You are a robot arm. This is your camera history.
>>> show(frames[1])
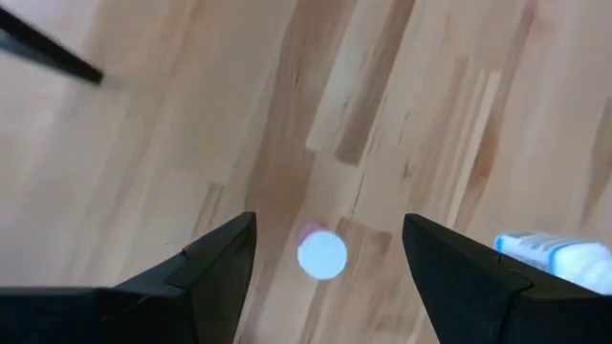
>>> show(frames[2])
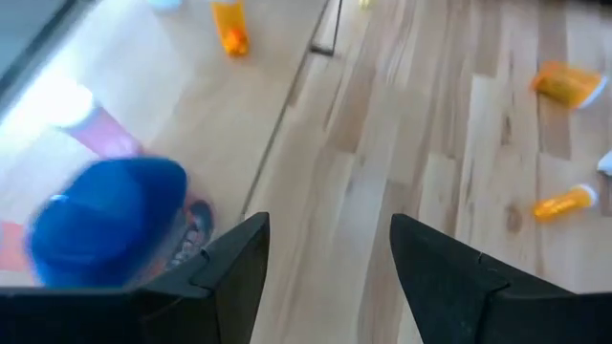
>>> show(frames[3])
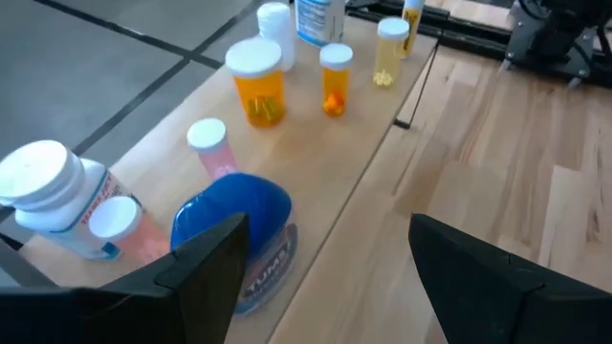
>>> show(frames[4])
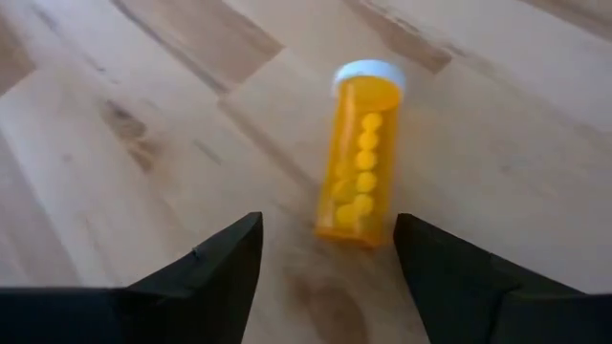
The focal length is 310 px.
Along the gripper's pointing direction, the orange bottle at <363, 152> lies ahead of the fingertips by 0.7 cm.
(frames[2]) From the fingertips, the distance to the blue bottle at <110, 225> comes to 8.2 cm.
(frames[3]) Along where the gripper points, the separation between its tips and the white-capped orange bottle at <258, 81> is 16.6 cm.
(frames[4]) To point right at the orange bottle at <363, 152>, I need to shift 0.9 cm right and 2.6 cm up.
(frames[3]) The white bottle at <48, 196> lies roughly 16.4 cm from the fingertips.
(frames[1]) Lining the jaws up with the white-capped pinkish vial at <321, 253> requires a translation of 0.3 cm left and 4.6 cm down.
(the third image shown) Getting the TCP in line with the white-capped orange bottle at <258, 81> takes 5.1 cm left and 4.0 cm up.
